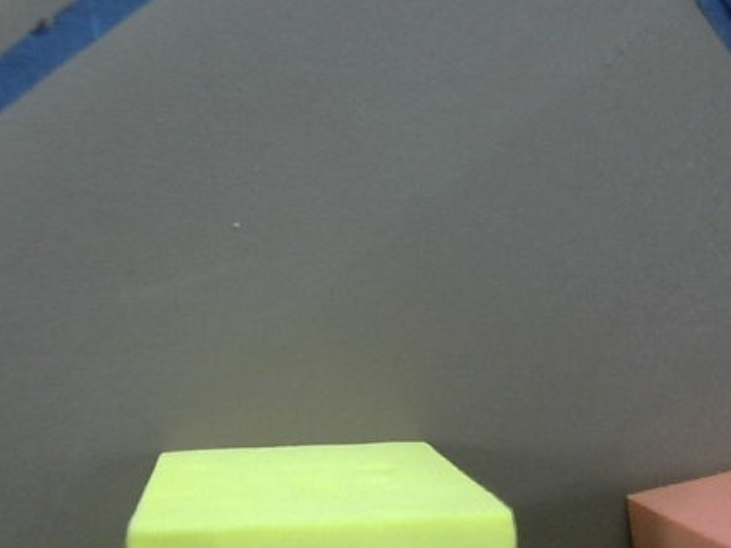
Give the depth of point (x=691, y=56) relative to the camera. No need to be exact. 8 inches
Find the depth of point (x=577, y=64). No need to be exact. 8 inches
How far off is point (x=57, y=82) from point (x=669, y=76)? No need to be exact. 6 inches
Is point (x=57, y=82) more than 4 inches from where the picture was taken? yes
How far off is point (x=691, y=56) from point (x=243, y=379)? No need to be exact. 5 inches
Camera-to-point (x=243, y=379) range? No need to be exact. 7 inches
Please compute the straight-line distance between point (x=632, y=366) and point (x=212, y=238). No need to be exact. 4 inches
